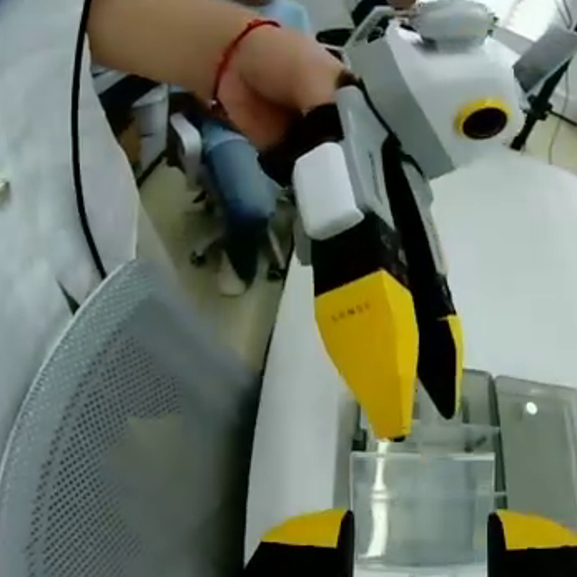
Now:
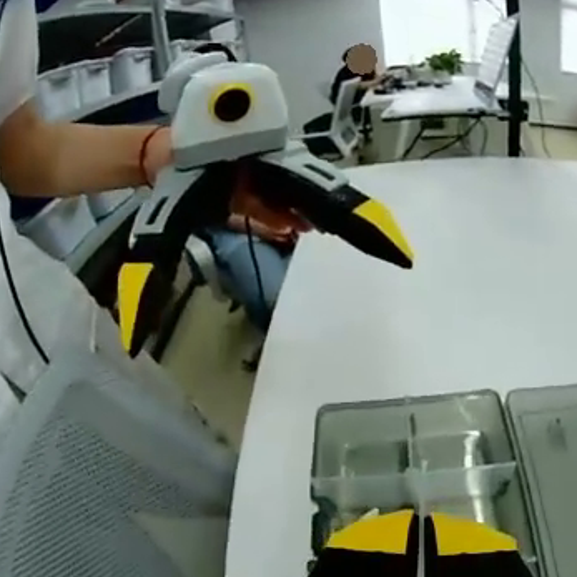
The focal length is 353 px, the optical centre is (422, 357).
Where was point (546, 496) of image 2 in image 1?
[506, 454]
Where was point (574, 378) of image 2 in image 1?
[531, 373]
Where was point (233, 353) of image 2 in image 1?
[187, 242]
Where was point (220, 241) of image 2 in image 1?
[208, 132]
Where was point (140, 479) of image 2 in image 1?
[183, 394]
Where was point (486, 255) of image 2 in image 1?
[484, 247]
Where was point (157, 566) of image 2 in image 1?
[186, 478]
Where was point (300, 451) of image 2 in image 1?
[322, 382]
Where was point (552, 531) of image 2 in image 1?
[507, 479]
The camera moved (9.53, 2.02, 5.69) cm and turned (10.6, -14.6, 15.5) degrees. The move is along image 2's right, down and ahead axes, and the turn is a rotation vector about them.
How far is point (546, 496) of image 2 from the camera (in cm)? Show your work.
Match in image 1: (506, 454)
Lens distortion: too large to triangulate
Estimated depth ≈ 18.5 cm
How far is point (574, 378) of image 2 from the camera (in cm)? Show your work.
Match in image 1: (531, 373)
Lens distortion: too large to triangulate
Estimated depth ≈ 27.2 cm
